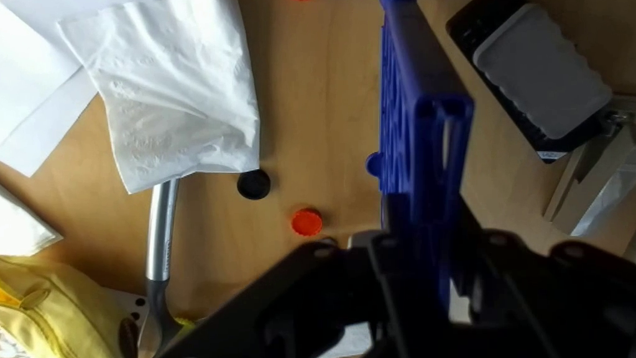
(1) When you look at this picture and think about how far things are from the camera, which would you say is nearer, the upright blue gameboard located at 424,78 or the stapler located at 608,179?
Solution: upright blue gameboard
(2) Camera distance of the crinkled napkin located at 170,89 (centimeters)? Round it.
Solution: 38
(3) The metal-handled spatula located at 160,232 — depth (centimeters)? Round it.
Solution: 44
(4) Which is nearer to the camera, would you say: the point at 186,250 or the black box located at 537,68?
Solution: black box located at 537,68
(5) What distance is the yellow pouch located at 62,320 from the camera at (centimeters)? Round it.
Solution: 46
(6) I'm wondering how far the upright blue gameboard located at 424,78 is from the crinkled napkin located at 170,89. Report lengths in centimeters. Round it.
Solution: 29
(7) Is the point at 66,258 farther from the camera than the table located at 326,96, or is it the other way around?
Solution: point at 66,258
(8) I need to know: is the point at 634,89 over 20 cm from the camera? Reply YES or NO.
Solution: YES
